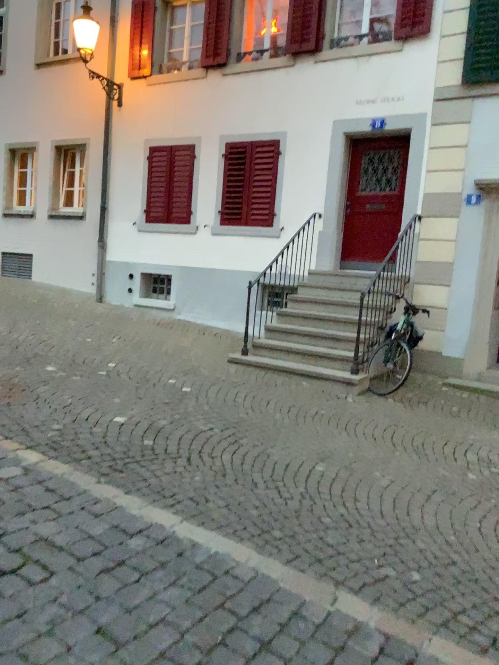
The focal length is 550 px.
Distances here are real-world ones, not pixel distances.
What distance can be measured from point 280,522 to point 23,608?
58.9 inches

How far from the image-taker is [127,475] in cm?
341

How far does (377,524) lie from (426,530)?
30 cm

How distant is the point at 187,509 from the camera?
10.1 ft

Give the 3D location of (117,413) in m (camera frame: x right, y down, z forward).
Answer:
(-1.09, 0.73, 4.57)

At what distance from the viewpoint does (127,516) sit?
2877 millimetres

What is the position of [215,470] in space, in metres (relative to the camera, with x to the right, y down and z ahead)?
(-0.22, 0.98, 3.72)

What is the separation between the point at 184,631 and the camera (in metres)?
2.04

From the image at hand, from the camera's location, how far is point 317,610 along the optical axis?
2.34 metres

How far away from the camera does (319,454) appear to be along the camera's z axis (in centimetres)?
430

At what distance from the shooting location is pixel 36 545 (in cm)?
245

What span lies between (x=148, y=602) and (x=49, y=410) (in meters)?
2.53

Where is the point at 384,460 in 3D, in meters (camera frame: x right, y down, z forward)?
(1.08, 1.07, 4.38)

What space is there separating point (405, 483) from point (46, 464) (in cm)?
244

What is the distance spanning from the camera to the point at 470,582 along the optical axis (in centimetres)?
278

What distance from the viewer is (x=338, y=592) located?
2518mm
